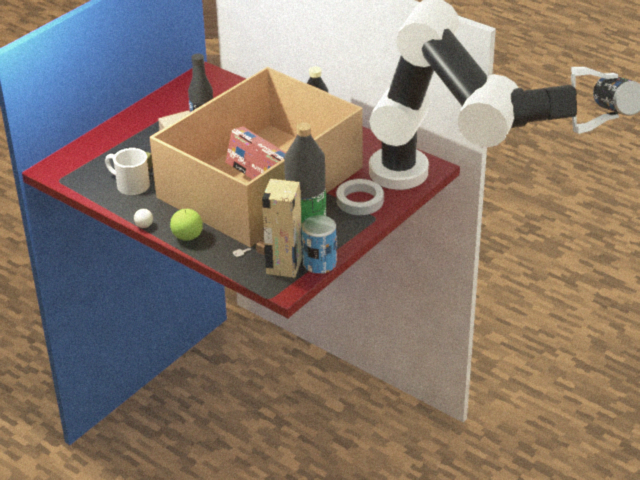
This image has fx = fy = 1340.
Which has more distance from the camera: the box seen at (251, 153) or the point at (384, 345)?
point at (384, 345)
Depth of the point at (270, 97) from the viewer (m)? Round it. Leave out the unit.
3.3
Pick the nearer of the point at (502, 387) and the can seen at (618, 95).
can seen at (618, 95)
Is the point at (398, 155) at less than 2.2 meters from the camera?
No
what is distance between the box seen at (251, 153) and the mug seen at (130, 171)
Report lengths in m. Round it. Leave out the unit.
0.3
